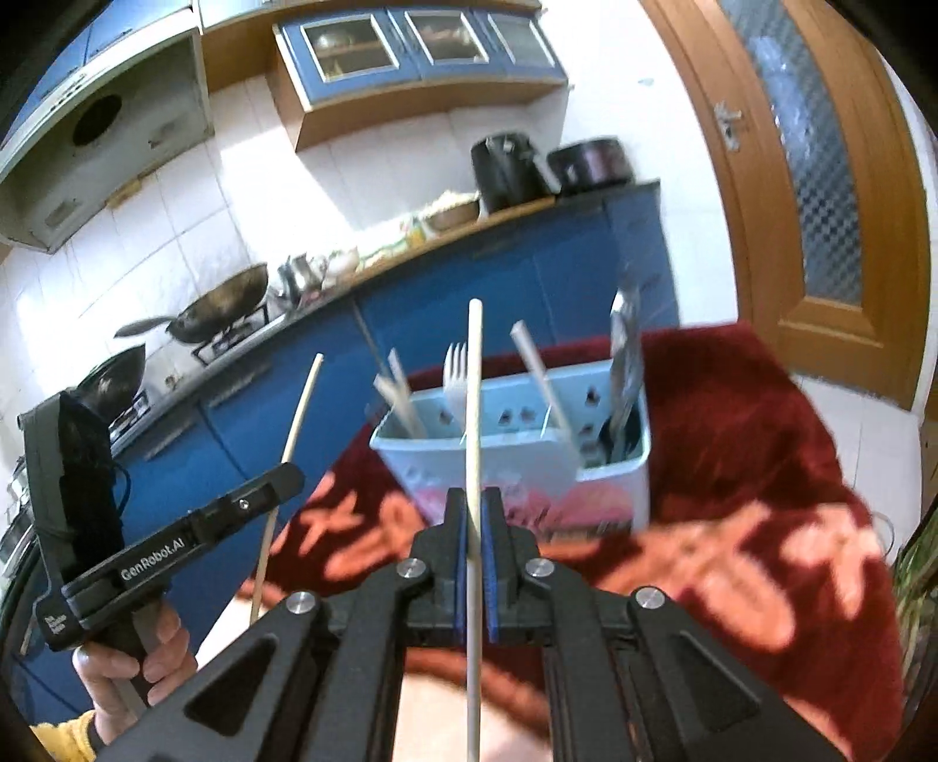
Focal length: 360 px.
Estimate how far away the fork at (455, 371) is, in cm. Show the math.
Actual size ≈ 5.9 cm
Endpoints: (455, 344), (455, 418)
Size in pixels = 418 - 344 = 74 px
Distance from the camera = focal length × actual size / size in pixels = 360 × 5.9 / 74 = 28.7 cm
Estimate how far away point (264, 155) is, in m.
0.835
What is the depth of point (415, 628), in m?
0.066
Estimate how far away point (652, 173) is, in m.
1.066
